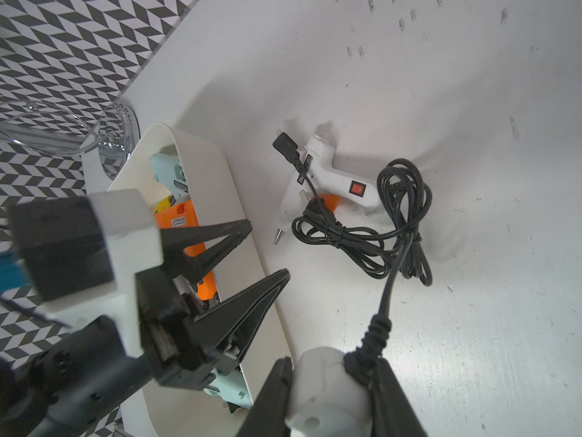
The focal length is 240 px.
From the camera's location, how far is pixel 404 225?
0.18m

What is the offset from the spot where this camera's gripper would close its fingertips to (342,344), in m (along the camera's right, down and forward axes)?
(0.044, 0.071, 0.160)

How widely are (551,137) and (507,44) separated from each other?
71 mm

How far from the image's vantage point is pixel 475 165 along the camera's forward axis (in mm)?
184

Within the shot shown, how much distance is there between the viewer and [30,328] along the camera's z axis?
59.6cm

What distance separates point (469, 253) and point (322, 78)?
0.21 m

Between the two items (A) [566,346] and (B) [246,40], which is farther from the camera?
(B) [246,40]

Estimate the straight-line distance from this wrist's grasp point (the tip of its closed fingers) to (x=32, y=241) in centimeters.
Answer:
11.9

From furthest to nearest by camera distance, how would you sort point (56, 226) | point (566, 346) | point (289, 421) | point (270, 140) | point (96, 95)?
point (96, 95) → point (270, 140) → point (566, 346) → point (56, 226) → point (289, 421)

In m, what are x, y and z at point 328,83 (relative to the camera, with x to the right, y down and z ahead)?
(0.040, -0.130, 0.255)

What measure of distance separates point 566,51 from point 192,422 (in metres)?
0.52

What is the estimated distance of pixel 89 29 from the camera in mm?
436

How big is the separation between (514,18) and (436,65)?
52mm

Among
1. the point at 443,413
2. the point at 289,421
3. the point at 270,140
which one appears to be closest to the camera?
the point at 289,421

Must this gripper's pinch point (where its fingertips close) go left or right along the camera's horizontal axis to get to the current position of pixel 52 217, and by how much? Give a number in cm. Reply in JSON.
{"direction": "left", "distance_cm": 11.1}

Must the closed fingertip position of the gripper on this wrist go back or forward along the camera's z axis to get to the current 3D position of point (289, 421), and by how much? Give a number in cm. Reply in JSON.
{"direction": "back", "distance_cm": 2.2}

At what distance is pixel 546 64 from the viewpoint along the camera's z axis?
160 millimetres

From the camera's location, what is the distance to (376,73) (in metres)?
0.23

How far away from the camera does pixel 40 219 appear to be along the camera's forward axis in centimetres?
10.7

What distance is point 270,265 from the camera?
0.30 m

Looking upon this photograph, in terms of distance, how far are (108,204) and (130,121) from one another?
462mm

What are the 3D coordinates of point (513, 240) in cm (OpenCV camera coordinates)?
(16.6, 1.6, 17.2)

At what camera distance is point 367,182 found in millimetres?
222

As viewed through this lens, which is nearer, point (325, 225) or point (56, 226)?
point (56, 226)

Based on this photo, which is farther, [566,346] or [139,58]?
[139,58]

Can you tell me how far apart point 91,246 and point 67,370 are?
9.7cm

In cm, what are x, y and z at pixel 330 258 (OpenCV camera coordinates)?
(4.3, 4.0, 25.6)
